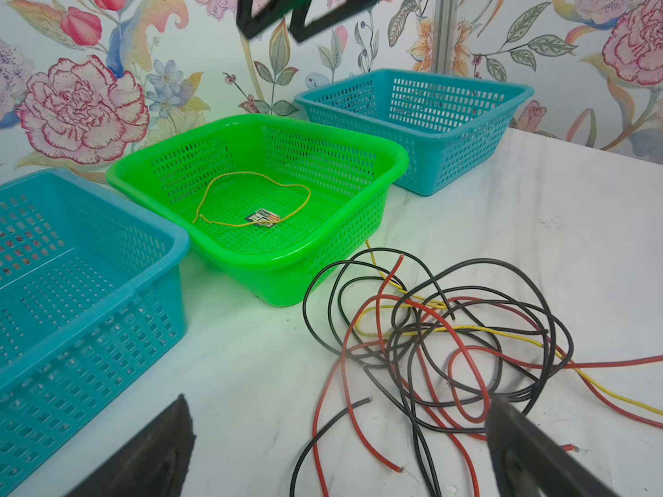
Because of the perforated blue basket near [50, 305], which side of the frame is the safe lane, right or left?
right
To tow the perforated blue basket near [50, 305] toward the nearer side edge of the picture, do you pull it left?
yes
